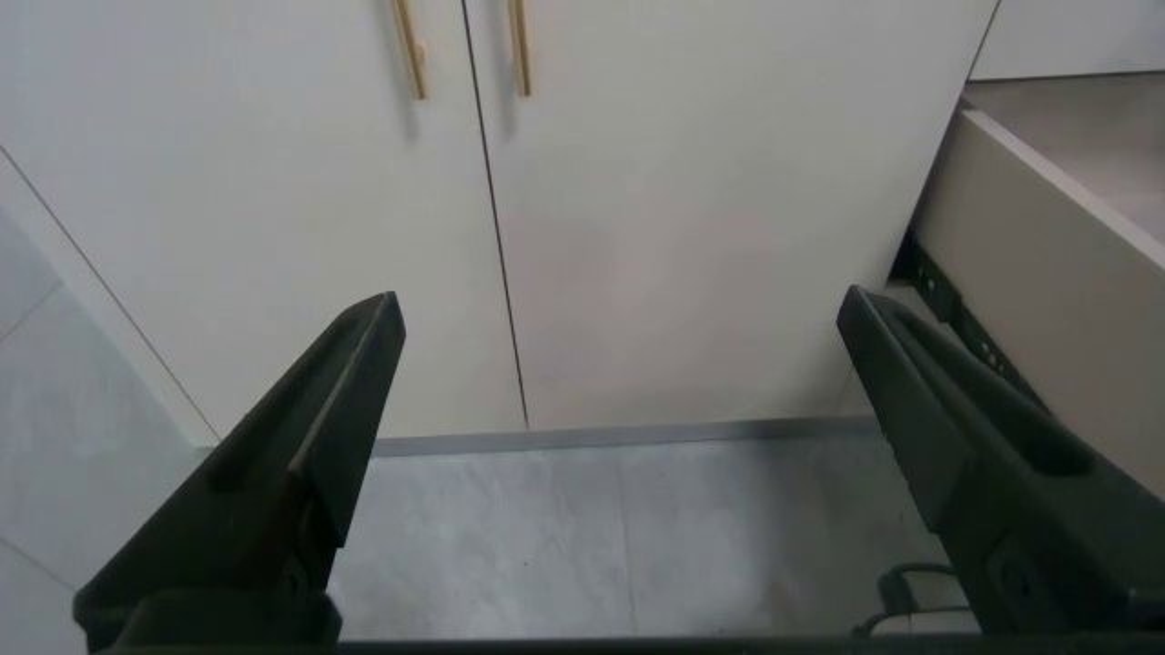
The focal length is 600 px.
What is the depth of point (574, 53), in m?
0.46
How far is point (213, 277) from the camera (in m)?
0.57
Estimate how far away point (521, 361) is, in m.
0.69
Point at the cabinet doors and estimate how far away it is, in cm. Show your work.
Location: (692, 201)
Edge pixels: (501, 214), (909, 214)
Size in pixels = 909 - 501 = 408 px
Real size: about 39.8 cm
Depth = focal length * real size / size in pixels = 600 * 39.8 / 408 = 58.5 cm
